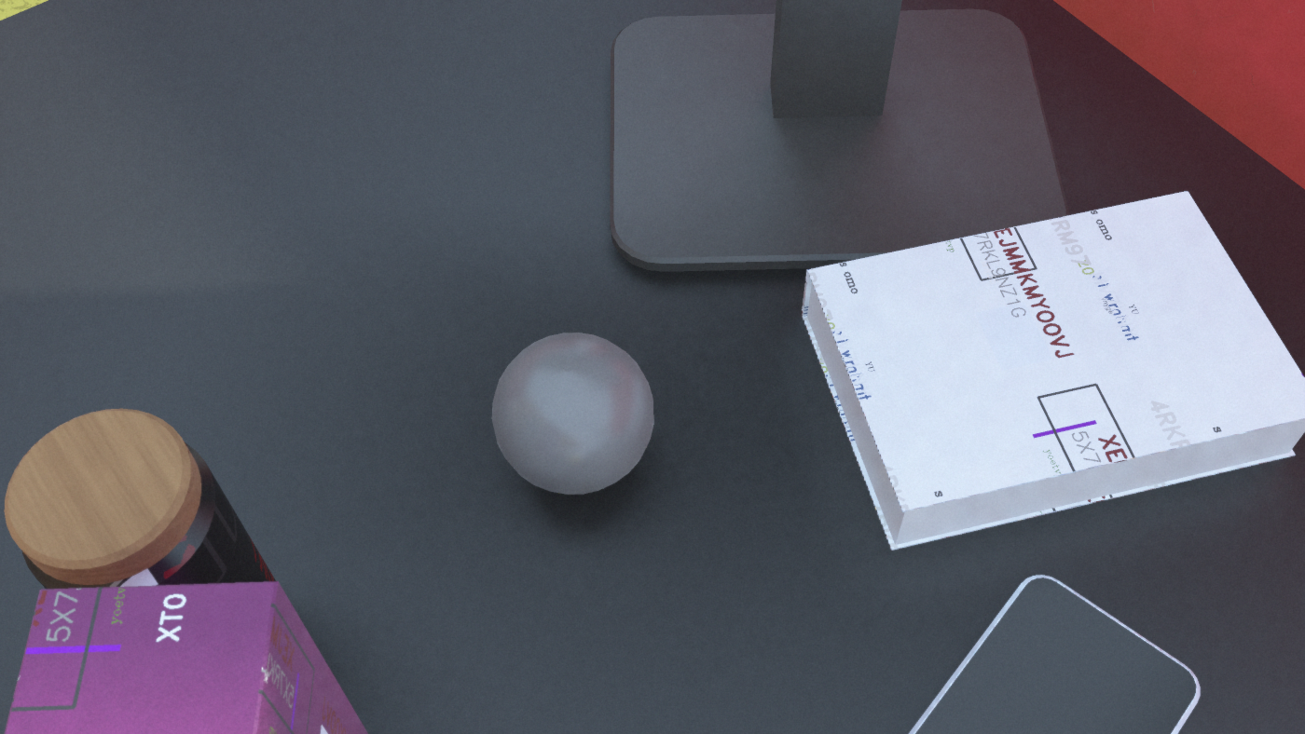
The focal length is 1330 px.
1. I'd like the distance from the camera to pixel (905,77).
I'd say 27.1 in.
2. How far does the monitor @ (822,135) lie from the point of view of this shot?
Maybe 26.3 in.
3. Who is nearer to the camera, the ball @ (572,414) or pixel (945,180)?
The ball @ (572,414), it seems.
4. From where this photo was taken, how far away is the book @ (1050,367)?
Looks like 22.0 in.
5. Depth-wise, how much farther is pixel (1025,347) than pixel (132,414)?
Roughly 5.4 in.
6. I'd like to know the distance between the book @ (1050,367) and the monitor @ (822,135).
Around 7.1 in.
